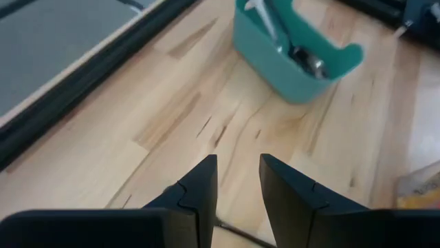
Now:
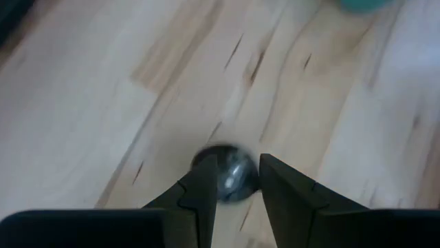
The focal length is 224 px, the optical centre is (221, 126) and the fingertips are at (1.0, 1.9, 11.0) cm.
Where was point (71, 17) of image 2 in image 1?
[104, 104]
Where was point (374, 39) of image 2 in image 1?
[310, 122]
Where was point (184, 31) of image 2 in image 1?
[172, 113]
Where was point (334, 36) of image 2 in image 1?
[279, 118]
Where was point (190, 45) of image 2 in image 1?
[175, 122]
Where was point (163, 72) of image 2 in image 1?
[154, 138]
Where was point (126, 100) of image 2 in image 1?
[126, 154]
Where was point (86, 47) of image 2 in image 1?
[109, 121]
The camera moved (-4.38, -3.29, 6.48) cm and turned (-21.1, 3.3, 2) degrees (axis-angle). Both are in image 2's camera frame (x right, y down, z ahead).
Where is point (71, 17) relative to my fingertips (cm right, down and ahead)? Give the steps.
Same point in image 1: (104, 104)
Lens distortion: small
With the camera's turn undone = (104, 104) rotated by (21.1, -3.3, -2) degrees = (70, 16)
Parallax in x = 70 - 71 = -1 px, too small to triangulate
Estimated depth ≈ 14.2 cm
Right of the camera ≈ -9.7 cm
Down from the camera ≈ -7.0 cm
From the fingertips = (right, down, depth) - fingertips = (-9.7, -7.0, 14.2) - (1.0, 1.9, 11.0) = (-10.7, -8.9, 3.2) cm
Between the fingers? no
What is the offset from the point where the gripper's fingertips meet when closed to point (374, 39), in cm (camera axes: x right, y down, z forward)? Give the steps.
Same point in image 1: (310, 122)
Lens distortion: small
With the camera's turn undone = (310, 122) rotated by (21.1, -3.3, -2) degrees = (300, 33)
Parallax in x = 300 - 374 = -74 px
Pixels from centre = 300 - 221 = 79 px
Depth = (focal length * move right - pixels from centre * move ahead) / parallax = (224 * (-4.38) - 79 * 6.48) / (-74) = (-981.12 - 511.92) / (-74) = -1493.04 / (-74) = 20.2 cm
Right of the camera ≈ 14.1 cm
Down from the camera ≈ -7.9 cm
From the fingertips = (right, down, depth) - fingertips = (14.1, -7.9, 20.2) - (1.0, 1.9, 11.0) = (13.1, -9.8, 9.2) cm
Between the fingers? no
